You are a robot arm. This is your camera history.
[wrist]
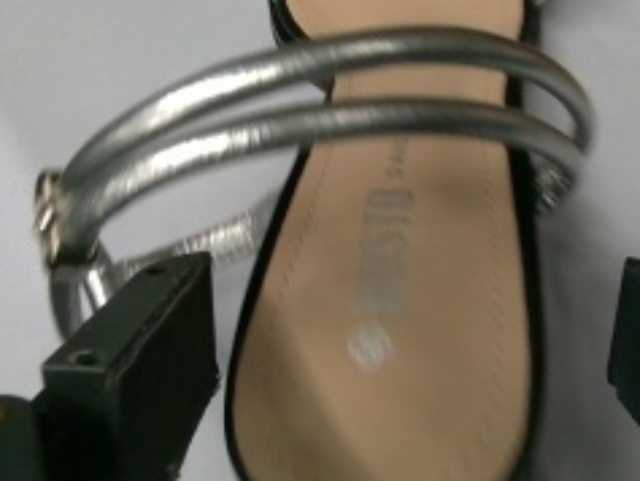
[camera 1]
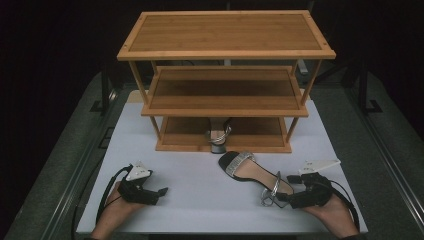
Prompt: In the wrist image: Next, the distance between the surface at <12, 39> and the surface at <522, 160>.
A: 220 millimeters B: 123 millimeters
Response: A

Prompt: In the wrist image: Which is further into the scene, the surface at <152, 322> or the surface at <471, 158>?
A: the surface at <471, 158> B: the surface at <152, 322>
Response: A

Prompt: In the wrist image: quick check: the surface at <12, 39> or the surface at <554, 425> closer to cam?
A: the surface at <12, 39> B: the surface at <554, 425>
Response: B

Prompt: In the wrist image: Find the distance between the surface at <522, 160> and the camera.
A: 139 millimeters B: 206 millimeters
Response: A

